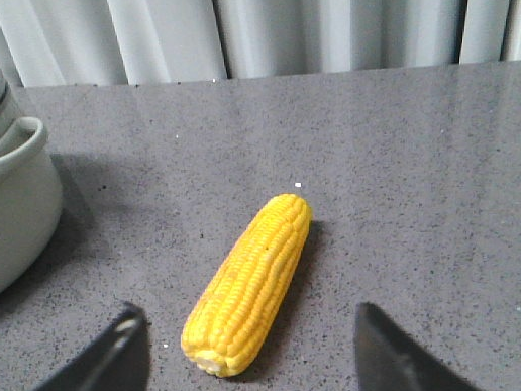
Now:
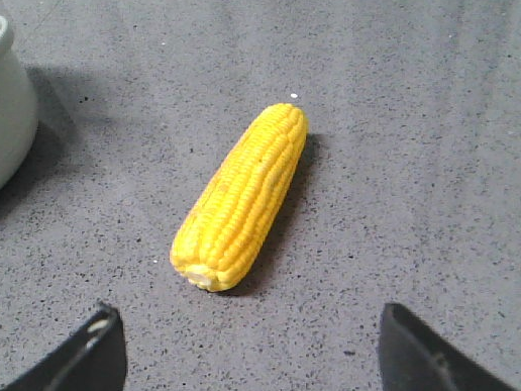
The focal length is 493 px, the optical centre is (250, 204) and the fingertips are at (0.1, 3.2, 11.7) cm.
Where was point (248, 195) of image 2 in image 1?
[255, 281]
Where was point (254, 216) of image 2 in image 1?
[262, 302]
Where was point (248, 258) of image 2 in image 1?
[256, 343]
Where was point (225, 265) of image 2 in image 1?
[234, 350]
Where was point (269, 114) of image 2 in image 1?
[274, 204]
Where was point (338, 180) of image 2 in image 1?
[341, 266]
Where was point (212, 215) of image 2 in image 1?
[221, 301]
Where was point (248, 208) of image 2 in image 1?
[256, 294]
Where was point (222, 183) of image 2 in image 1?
[231, 269]
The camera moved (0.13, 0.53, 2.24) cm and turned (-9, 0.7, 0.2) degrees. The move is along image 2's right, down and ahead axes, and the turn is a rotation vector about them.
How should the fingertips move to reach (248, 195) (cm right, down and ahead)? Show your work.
Match in image 1: (255, 281)
Lens distortion: small
With the camera's turn undone = (255, 281) rotated by (9, -0.7, -0.2) degrees = (249, 203)
Shift in y = 203 − 195 = 8 px, too small to triangulate
Depth ≈ 30.7 cm
Right of the camera = (x − centre x) × depth / focal length = (248 − 250) × 30.7 / 493 = -0.1 cm
Down from the camera = (y − centre y) × depth / focal length = (195 − 204) × 30.7 / 493 = -0.6 cm
Offset = (right, down, depth) − fingertips = (-0.1, -0.6, 30.7) − (0.1, 3.2, 11.7) = (-0.2, -3.8, 19.0) cm
Between the fingers? no
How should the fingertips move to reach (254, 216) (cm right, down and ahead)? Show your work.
Match in image 1: (262, 302)
Lens distortion: small
With the camera's turn undone = (262, 302) rotated by (9, -0.7, -0.2) degrees = (256, 223)
Shift in y = 223 − 216 = 7 px, too small to triangulate
Depth ≈ 30.4 cm
Right of the camera = (x − centre x) × depth / focal length = (254 − 250) × 30.4 / 493 = 0.2 cm
Down from the camera = (y − centre y) × depth / focal length = (216 − 204) × 30.4 / 493 = 0.7 cm
Offset = (right, down, depth) − fingertips = (0.2, 0.7, 30.4) − (0.1, 3.2, 11.7) = (0.1, -2.5, 18.7) cm
Between the fingers? no
